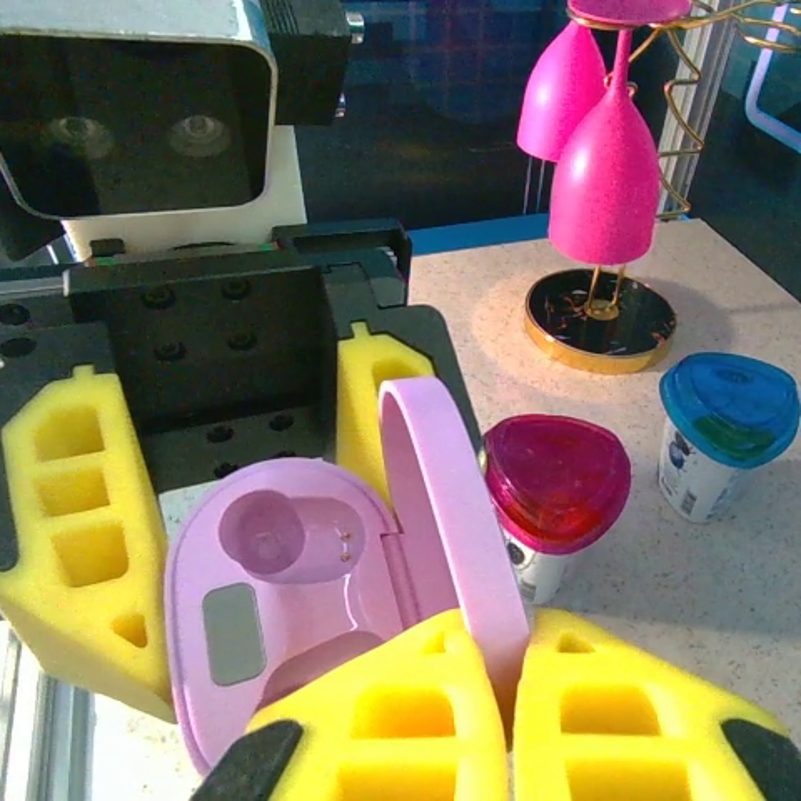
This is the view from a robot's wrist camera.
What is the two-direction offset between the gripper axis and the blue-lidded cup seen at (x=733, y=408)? right: 0.158 metres / down: 0.127 metres
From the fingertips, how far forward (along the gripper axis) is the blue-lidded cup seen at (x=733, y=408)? about 0.335 metres
